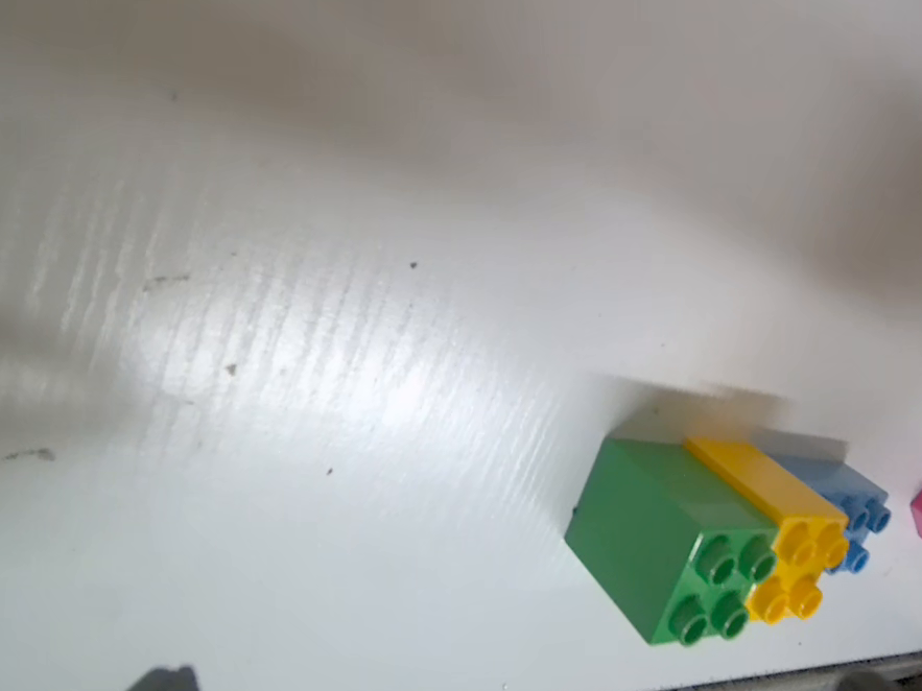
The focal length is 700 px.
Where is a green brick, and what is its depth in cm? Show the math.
Location: (667, 537)
Edge pixels: (616, 603), (721, 479)
Apparent size = √((721 - 616)² + (603 - 479)²) = 162 px
Real size ≈ 4.0 cm
Distance = focal length × real size / apparent size = 700 × 4.0 / 162 = 17.3 cm
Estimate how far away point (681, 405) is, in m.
0.20
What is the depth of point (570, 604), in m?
0.21
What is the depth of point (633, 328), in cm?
17.6
